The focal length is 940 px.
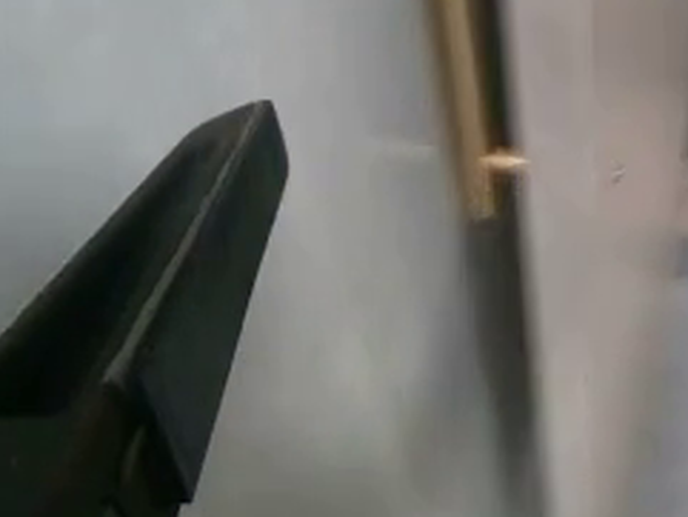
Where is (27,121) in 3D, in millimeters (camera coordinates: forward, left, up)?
(162, 49, 22)

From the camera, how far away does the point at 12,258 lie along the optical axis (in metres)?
0.167

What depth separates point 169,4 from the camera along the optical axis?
0.603ft

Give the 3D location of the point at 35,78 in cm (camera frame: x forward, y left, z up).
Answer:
(16.1, 4.8, 2.9)

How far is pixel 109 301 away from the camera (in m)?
0.100

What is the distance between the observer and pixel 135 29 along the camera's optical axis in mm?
178

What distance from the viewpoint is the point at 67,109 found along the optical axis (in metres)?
0.169

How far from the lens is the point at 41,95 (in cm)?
16.3

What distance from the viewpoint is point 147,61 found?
18.2 centimetres

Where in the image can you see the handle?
[461, 4]

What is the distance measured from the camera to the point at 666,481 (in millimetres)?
857
